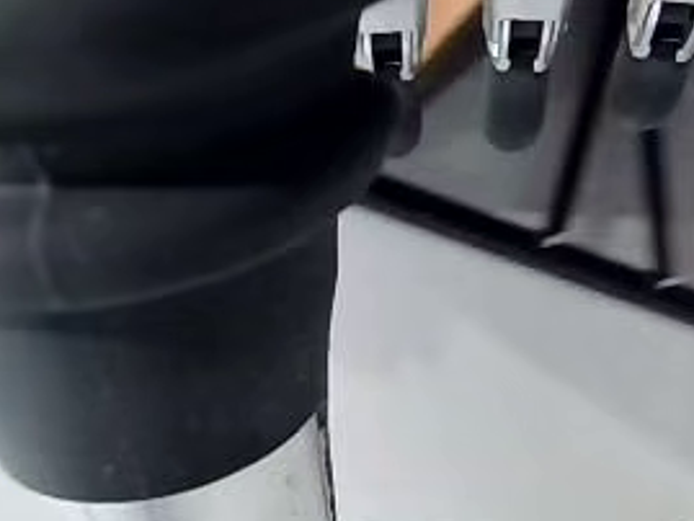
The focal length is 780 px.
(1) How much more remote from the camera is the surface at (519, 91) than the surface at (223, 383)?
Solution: 119mm
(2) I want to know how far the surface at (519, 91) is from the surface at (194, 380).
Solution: 143mm
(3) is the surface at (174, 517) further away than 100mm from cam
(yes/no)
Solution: No
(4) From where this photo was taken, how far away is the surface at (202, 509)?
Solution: 74mm
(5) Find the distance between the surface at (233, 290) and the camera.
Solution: 67mm
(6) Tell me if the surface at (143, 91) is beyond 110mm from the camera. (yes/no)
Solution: No
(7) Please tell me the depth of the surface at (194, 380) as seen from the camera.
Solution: 69mm
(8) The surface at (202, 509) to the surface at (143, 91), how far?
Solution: 41mm
